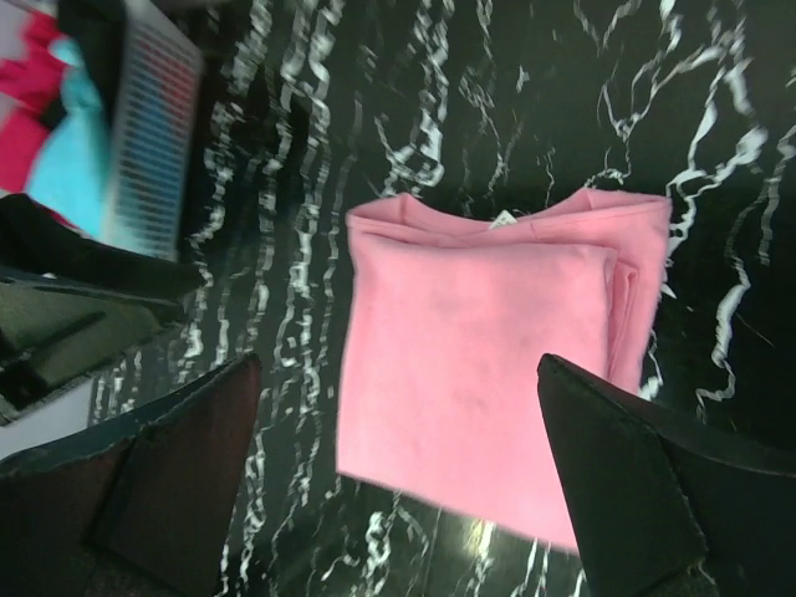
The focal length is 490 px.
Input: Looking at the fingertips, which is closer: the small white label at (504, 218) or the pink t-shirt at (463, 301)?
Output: pink t-shirt
